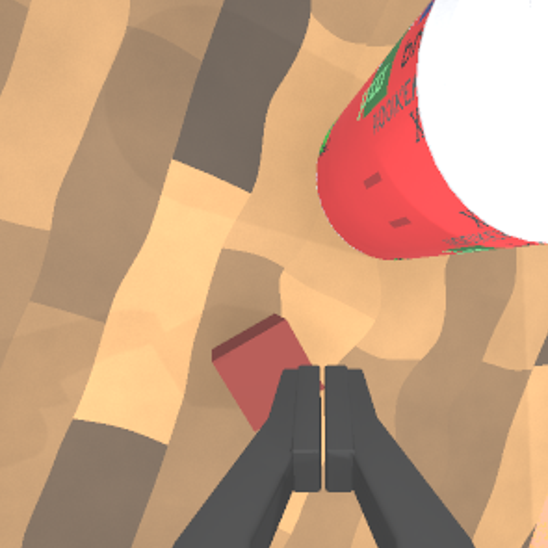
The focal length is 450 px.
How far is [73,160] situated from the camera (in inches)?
7.78

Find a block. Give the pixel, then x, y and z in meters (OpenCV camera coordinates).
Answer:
(259,365), at (-0.004, 0.036, 0.173)

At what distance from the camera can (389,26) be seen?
0.710ft

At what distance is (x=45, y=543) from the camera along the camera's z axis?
192mm

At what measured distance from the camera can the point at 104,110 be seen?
7.87 inches

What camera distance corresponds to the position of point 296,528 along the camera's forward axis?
0.674ft

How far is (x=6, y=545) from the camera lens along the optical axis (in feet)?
0.623

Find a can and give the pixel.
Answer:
(506, 108)

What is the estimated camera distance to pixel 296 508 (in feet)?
0.674
